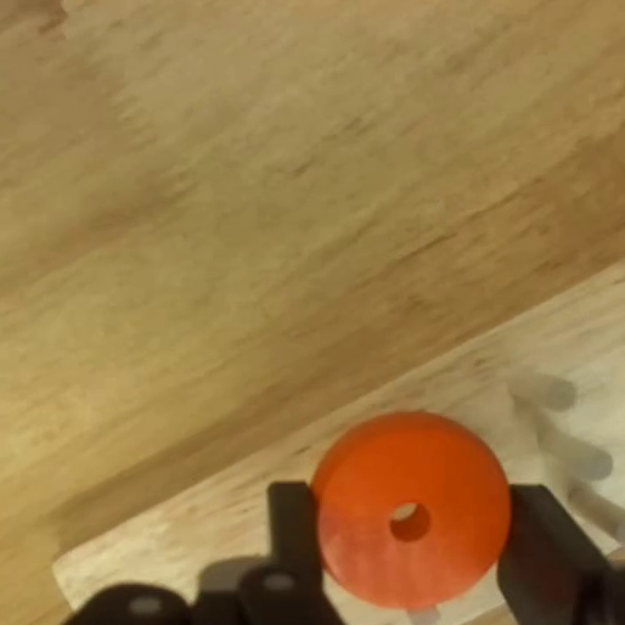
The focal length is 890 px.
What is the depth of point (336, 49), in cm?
18.8
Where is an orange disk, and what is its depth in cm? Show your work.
Location: (411, 479)
Endpoints: (347, 430), (469, 589)
Apparent size = sqrt((469 - 347)^2 + (589 - 430)^2) = 200 px
Real size: about 3.7 cm
Distance = focal length * real size / apparent size = 890 * 3.7 / 200 = 16.5 cm
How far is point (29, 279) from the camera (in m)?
0.198
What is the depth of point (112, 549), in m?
0.192
